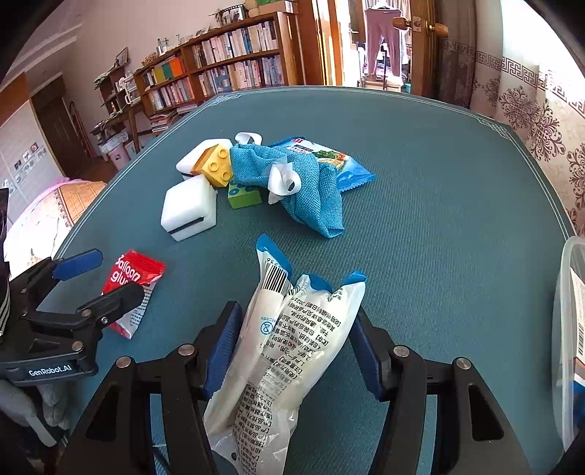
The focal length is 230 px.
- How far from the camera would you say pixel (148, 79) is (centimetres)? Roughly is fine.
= 135
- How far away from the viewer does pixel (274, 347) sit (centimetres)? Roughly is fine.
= 9
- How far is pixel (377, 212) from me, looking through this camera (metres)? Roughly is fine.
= 0.18
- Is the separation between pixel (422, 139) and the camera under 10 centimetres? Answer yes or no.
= no
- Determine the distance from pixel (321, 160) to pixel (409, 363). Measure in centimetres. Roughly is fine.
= 18
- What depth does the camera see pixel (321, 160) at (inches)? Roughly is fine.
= 8
